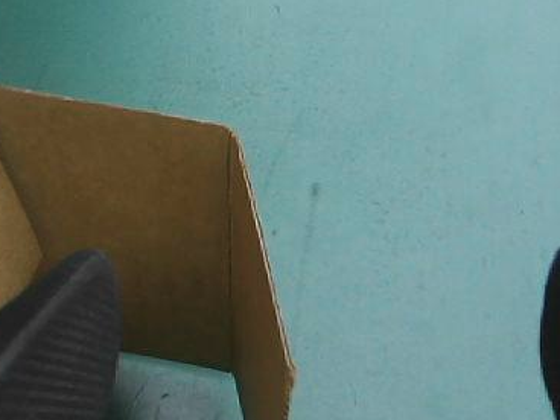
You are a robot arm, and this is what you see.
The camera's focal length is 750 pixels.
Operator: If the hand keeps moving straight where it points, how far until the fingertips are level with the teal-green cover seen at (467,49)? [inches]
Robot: 16.6 inches.
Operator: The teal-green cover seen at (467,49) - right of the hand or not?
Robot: Yes.
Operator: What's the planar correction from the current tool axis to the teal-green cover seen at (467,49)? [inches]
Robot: Right: 4.2 inches; down: 3.2 inches.
